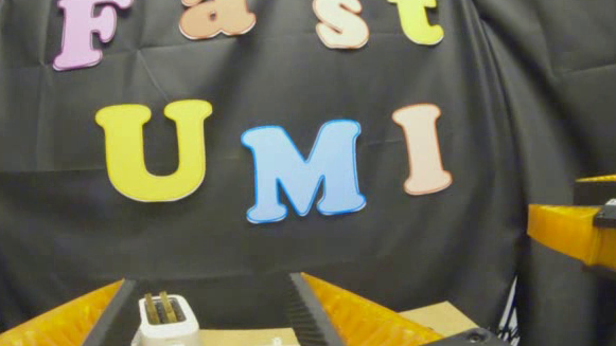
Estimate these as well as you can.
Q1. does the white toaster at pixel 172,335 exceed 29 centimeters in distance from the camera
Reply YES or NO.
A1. YES

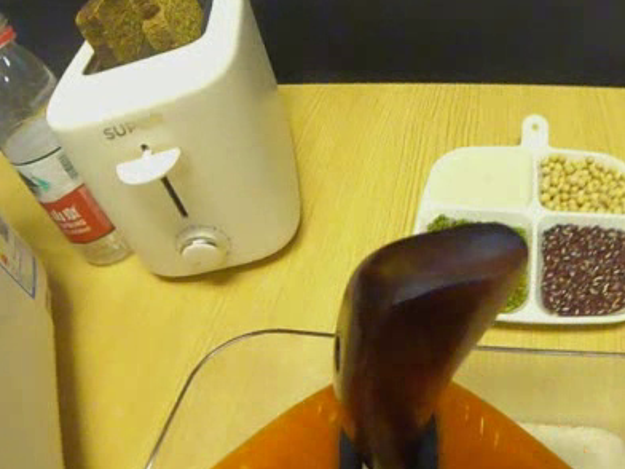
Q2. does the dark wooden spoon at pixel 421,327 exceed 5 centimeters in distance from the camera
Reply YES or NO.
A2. YES

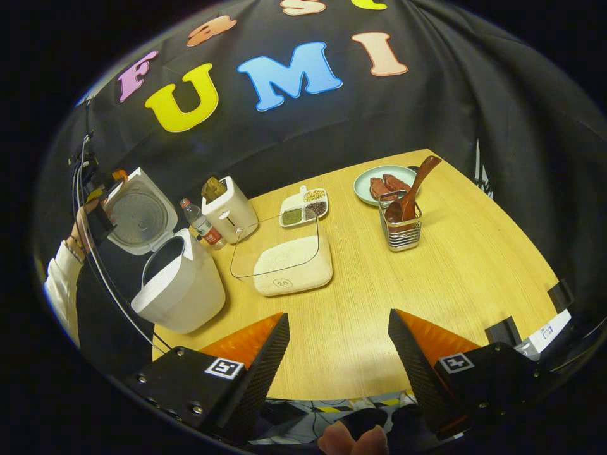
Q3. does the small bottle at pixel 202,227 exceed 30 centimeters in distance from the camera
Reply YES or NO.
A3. YES

